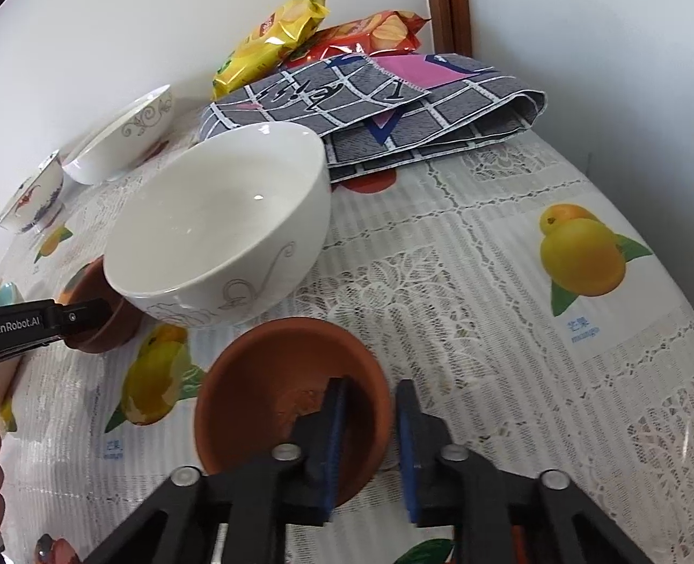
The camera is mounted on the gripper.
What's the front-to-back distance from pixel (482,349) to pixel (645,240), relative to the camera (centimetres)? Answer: 11.1 centimeters
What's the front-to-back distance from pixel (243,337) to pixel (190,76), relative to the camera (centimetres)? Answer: 30.6 centimeters
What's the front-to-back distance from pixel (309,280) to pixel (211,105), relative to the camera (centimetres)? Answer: 10.0 centimeters
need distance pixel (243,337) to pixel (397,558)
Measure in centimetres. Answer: 10.1 centimeters
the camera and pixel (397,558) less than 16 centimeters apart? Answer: yes
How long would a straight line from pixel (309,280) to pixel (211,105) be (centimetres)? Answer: 23.0 centimeters
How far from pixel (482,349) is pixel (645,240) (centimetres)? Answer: 28.7 centimeters
